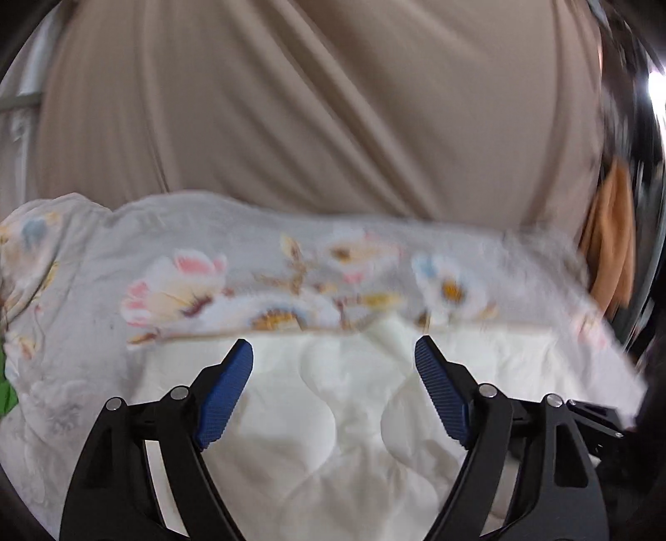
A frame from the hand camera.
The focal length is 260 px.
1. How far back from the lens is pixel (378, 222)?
It's 57.3 centimeters away.
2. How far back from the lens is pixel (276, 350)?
It's 28.1 centimeters away.
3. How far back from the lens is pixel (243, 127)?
It's 41.2 centimeters away.
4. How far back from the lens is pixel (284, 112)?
It's 39.6 centimeters away.
